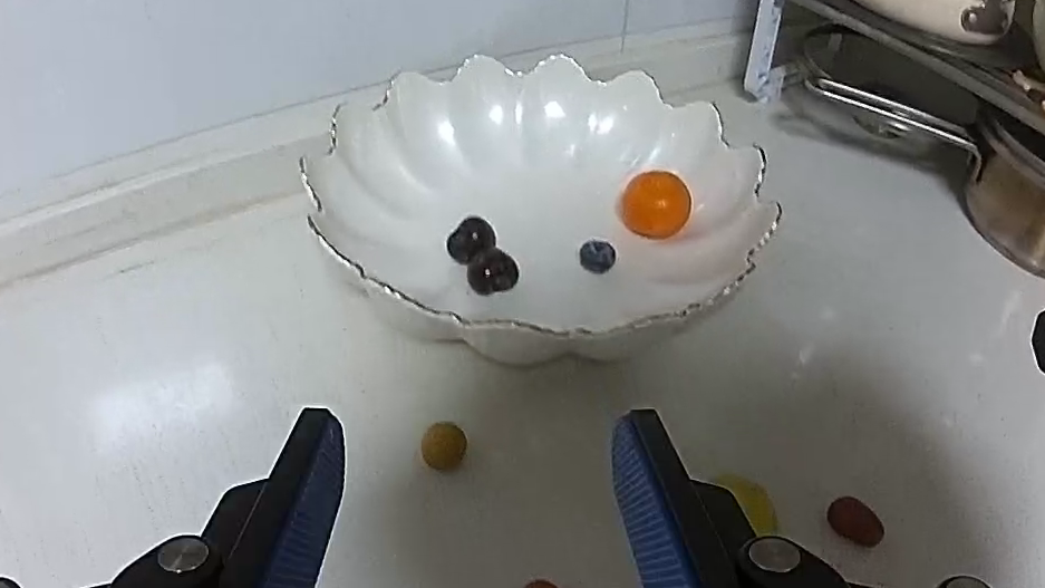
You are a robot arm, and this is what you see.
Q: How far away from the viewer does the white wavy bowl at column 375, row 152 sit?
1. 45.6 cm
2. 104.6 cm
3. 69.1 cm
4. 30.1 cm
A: 1
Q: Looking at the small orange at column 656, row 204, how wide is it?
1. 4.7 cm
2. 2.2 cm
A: 1
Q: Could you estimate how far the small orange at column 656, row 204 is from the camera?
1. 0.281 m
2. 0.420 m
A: 2
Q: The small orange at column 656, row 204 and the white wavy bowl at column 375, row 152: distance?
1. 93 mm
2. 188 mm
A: 2
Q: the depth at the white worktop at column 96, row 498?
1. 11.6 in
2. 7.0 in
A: 1
